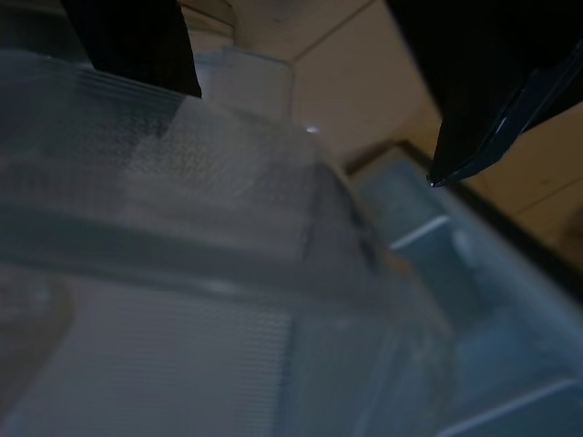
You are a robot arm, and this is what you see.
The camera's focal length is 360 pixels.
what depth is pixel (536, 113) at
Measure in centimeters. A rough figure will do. I'd say 7 cm.
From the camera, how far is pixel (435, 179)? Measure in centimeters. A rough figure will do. Somewhere near 11 cm.
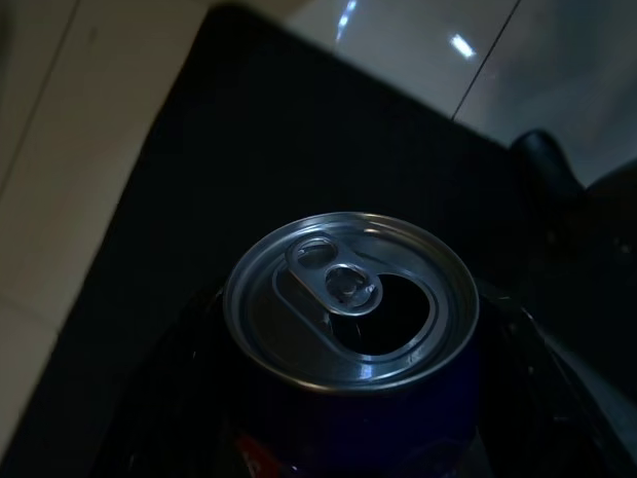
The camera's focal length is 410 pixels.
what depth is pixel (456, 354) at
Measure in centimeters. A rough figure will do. I'd say 7 cm.
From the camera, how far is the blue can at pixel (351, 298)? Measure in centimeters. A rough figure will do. Somewhere near 8 cm.
